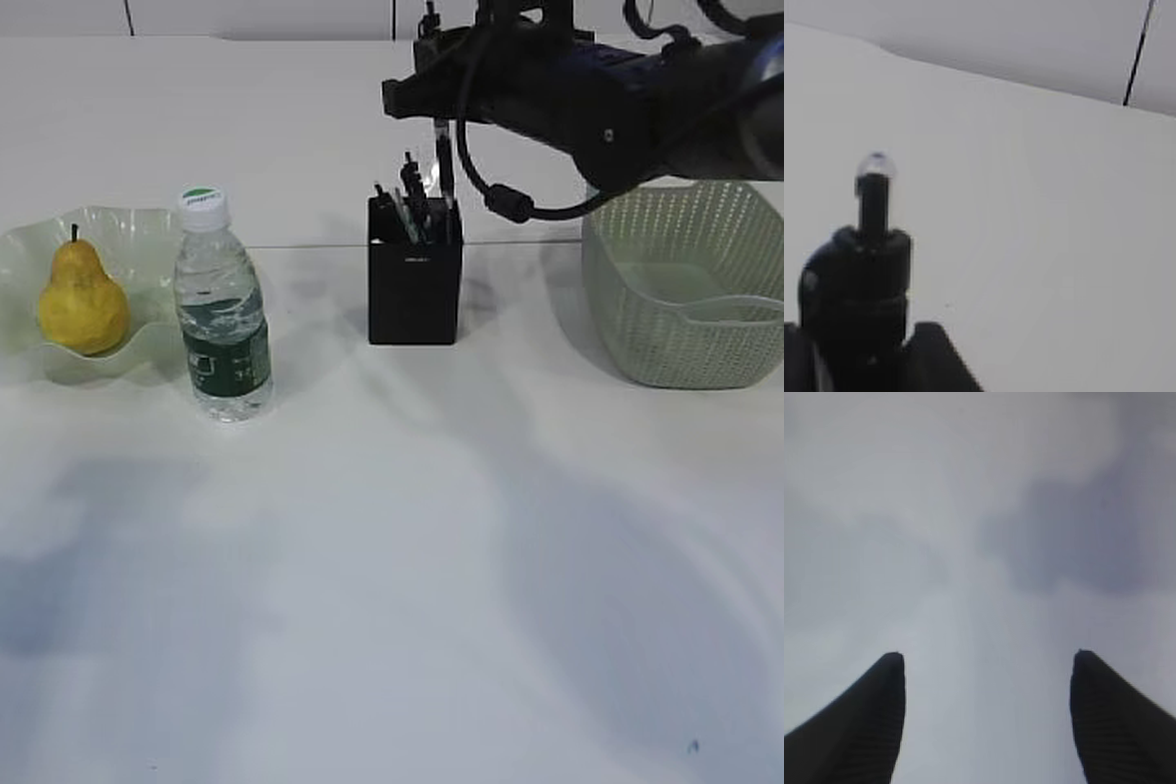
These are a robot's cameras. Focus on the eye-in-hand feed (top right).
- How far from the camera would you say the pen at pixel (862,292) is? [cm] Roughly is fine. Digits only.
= 11
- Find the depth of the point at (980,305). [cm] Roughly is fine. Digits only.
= 51
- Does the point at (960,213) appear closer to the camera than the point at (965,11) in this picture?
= Yes
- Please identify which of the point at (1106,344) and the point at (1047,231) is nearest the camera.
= point at (1106,344)
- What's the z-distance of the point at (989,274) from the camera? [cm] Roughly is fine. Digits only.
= 54
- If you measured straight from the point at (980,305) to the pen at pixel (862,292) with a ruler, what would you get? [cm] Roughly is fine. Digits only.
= 41
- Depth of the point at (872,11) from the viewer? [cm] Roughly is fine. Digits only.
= 88
